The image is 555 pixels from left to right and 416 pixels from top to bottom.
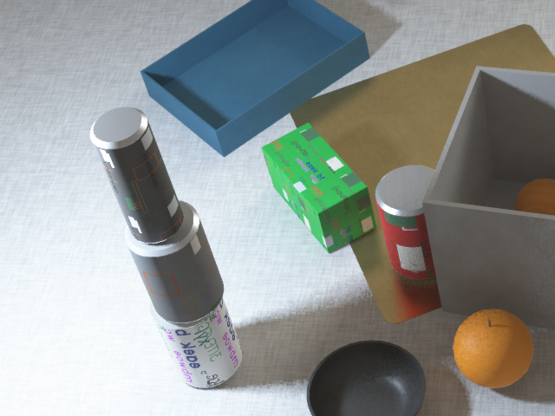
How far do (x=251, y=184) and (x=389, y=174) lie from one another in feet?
0.805

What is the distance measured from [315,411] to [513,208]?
1.125 feet

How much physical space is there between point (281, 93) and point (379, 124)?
0.128 meters

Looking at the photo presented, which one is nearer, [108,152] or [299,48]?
[108,152]

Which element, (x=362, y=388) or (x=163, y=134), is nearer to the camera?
(x=362, y=388)

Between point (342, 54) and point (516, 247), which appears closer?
point (516, 247)

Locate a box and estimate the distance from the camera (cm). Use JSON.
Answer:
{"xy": [319, 187], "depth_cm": 147.2}

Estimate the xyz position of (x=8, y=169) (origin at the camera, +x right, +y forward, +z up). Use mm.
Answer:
(-347, 1710, 50)

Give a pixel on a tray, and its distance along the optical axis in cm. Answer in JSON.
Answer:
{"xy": [254, 68], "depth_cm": 174.1}

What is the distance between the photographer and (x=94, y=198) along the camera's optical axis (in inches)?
64.49

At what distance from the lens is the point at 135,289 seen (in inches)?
59.79

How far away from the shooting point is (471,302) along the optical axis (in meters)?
1.375

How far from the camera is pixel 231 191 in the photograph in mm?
1596

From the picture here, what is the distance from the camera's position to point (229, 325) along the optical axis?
137.0cm

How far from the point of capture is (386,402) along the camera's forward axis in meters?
1.336

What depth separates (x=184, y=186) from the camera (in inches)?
63.75

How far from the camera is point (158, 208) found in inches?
47.94

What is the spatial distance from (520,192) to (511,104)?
9.5 cm

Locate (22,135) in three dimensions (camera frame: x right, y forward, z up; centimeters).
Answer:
(-33.7, 175.1, 9.6)
